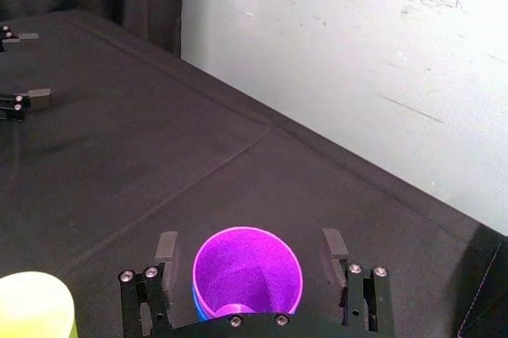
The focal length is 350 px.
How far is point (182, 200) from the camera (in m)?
0.363
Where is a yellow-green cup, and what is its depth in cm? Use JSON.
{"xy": [29, 304], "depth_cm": 21.0}
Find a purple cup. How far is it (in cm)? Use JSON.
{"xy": [246, 271], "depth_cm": 25.5}
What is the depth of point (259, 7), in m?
0.788
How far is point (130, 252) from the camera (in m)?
0.311
